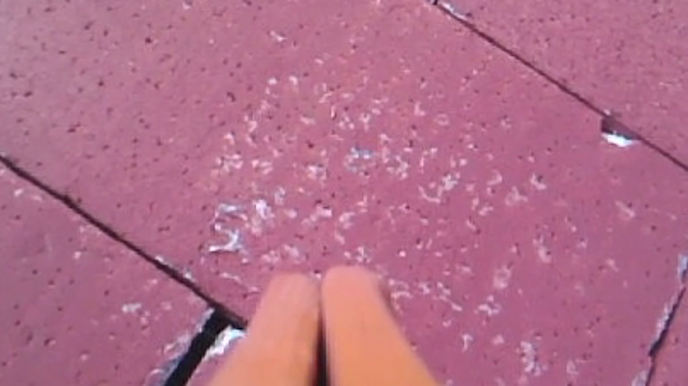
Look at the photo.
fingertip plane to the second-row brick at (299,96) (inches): 5.4
